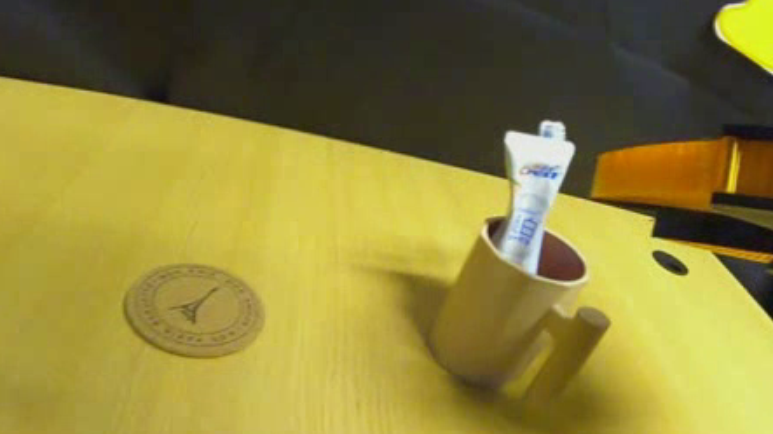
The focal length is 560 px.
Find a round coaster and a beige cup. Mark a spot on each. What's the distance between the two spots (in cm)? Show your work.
Round coaster: at (191, 305), depth ≈ 36.5 cm
Beige cup: at (508, 314), depth ≈ 32.5 cm
Offset across the image ≈ 20.2 cm
Depth offset = 36.5 − 32.5 = 4.0 cm
Distance = √(offset across the image² + depth offset²) = √(20.2² + 4.0²) = 20.6 cm
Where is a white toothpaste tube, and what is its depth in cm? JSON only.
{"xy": [540, 154], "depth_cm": 32.1}
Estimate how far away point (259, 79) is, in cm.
60.0
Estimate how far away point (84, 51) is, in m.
0.574
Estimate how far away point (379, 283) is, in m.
0.442
